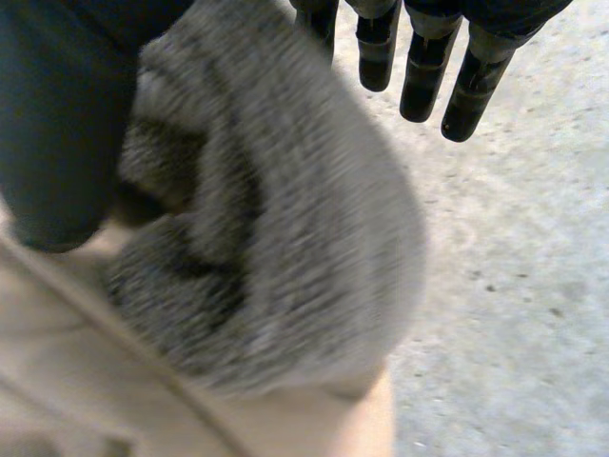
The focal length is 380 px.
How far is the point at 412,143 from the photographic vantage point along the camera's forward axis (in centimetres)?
52.0

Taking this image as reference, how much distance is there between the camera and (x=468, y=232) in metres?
0.481

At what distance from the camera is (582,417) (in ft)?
1.366

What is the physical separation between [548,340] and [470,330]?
8.5 centimetres

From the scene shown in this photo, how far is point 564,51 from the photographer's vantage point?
1.539 feet

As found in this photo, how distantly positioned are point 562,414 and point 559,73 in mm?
410

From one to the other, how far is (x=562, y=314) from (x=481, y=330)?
91 millimetres

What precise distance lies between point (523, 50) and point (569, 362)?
39.0cm

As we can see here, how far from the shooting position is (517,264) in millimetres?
457

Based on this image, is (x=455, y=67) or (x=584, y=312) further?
(x=455, y=67)

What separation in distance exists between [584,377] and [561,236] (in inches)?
6.33

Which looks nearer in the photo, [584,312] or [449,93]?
[584,312]

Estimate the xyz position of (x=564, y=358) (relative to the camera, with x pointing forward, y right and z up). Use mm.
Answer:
(429, 304, -154)

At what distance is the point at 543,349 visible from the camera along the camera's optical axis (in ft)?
1.433

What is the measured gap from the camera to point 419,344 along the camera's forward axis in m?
0.485

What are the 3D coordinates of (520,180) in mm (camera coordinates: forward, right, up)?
(468, 275, 57)

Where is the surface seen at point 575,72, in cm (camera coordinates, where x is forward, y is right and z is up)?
(46.2, 34.1, 19.0)

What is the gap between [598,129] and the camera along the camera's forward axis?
1.464ft

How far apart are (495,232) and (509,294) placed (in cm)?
7.8

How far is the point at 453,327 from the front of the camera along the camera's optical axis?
1.553 ft
